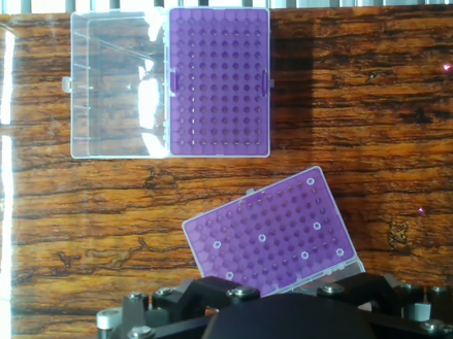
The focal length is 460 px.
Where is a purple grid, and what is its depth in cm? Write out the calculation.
Pixel: (286, 215)
Endpoints: (200, 269), (337, 211)
Size in the image = √((337 − 200)² + (269 − 211)²) = 149 px
True size ≈ 12.1 cm
Distance from the camera = focal length × true size ÷ size in the image = 460 × 12.1 ÷ 149 = 37.4 cm
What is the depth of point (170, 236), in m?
0.423
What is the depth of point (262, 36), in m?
0.381
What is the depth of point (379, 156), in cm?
42.6
